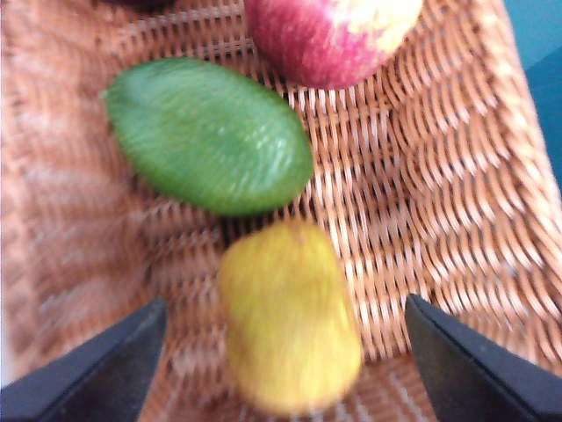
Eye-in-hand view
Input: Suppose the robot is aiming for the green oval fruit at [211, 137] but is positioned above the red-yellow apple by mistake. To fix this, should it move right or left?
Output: Left
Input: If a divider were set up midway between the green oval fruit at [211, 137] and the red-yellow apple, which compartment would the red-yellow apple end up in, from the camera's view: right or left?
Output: Right
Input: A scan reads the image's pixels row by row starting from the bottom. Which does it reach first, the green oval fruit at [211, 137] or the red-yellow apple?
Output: The green oval fruit
